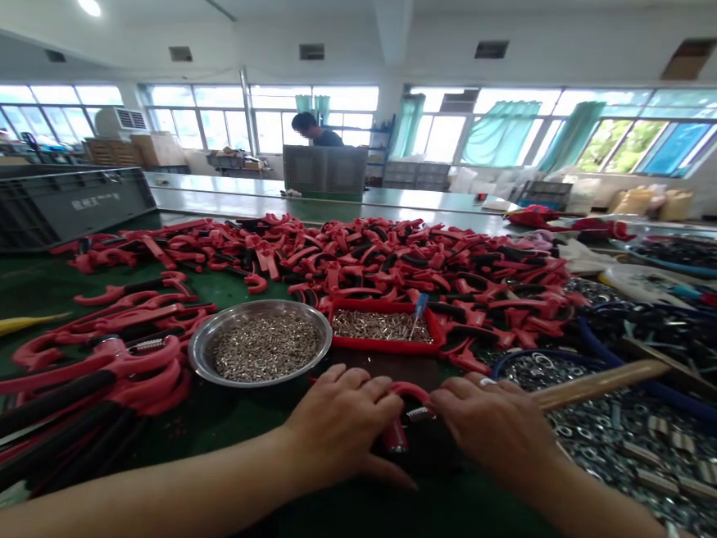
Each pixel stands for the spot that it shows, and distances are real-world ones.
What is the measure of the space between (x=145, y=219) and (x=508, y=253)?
53.99 inches

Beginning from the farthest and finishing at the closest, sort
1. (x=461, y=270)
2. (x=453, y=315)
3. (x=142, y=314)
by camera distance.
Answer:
(x=461, y=270), (x=453, y=315), (x=142, y=314)

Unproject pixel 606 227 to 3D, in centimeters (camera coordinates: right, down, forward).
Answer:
(98.2, -22.2, 107.8)

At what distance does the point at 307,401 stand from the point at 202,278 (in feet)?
1.56

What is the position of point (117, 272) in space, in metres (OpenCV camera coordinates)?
(-0.565, 0.011, 0.558)

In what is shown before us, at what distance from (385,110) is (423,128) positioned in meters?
1.02

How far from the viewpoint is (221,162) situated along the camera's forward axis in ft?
19.21

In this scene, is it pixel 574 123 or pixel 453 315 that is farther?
pixel 574 123

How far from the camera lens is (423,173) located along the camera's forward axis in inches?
192.39

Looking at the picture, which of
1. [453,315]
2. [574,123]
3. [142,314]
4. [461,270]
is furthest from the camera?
[574,123]

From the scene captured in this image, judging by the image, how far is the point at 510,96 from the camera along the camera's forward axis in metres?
4.51

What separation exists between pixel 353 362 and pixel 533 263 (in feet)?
1.78

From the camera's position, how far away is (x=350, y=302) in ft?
1.55

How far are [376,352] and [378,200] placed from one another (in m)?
5.67

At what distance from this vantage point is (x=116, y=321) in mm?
357

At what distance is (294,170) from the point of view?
178.4cm

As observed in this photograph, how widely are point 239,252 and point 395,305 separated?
45.8 centimetres

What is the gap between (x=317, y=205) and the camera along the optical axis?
1511mm

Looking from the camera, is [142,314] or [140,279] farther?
[140,279]

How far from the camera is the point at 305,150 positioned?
1.75m

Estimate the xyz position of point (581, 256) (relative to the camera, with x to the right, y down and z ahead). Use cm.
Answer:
(65.4, -5.0, 79.7)

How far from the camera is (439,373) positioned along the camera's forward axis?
14.59 inches
